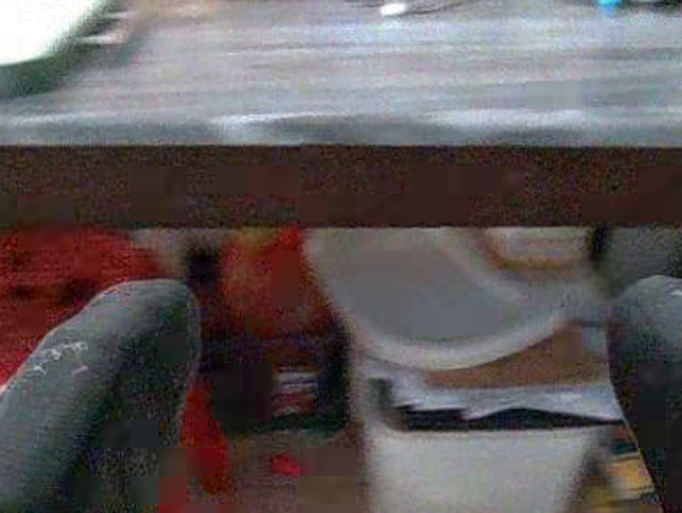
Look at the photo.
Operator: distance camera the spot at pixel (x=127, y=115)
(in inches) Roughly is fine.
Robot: 18 inches.
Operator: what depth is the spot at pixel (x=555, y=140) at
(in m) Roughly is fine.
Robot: 0.45 metres.
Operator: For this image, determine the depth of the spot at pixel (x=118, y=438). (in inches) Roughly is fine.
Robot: 3 inches.
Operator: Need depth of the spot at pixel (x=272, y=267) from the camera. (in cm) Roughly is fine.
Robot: 105 centimetres.
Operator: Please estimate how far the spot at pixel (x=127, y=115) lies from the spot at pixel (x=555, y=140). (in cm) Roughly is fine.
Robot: 27 centimetres.
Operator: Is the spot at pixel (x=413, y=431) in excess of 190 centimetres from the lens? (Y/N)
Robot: N.
